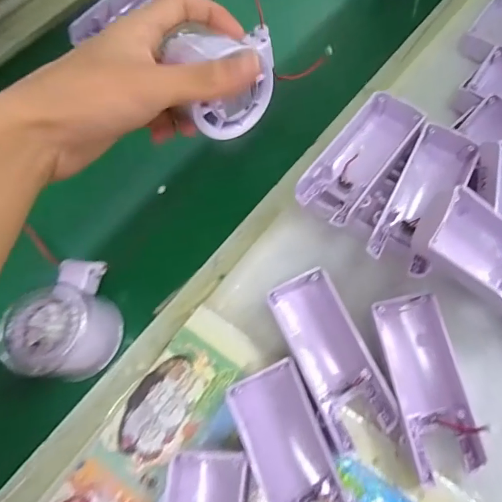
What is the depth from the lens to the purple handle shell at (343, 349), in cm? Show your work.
Edges: (310, 270), (397, 443)
Actual size across the line of sight ≈ 12.8 cm
Size in pixels = √((397 - 310)² + (443 - 270)²) = 194 px
Focal length ≈ 430 px
Depth = focal length · actual size / size in pixels = 430 · 12.8 / 194 = 28.4 cm
